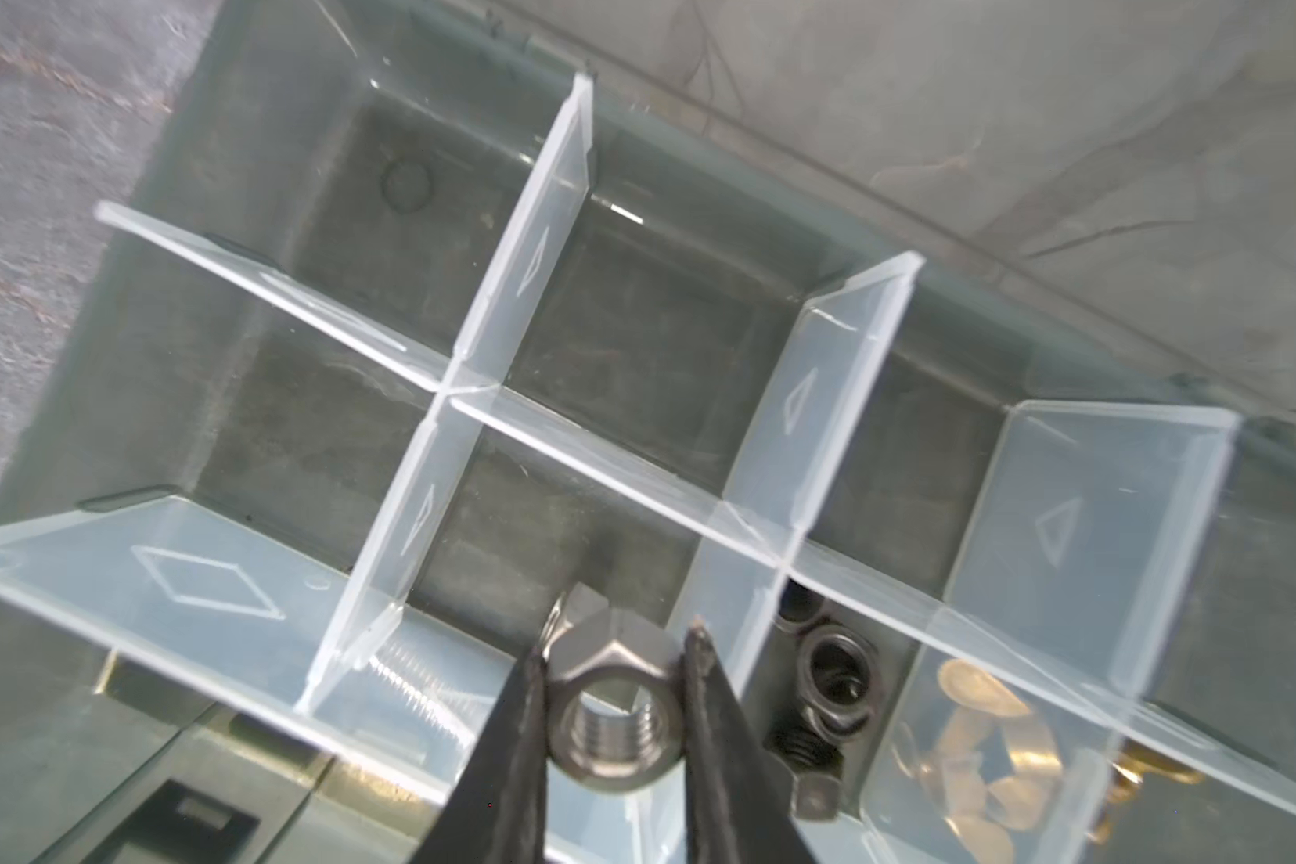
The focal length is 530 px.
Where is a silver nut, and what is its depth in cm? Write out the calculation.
Location: (840, 685)
Endpoints: (798, 692), (878, 674)
Size in pixels = √((878 − 798)² + (692 − 674)²) = 82 px
Actual size ≈ 2.4 cm
Distance from the camera = focal length × actual size / size in pixels = 530 × 2.4 / 82 = 15.5 cm
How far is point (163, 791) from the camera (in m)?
0.135
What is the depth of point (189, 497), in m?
0.152
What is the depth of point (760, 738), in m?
0.156
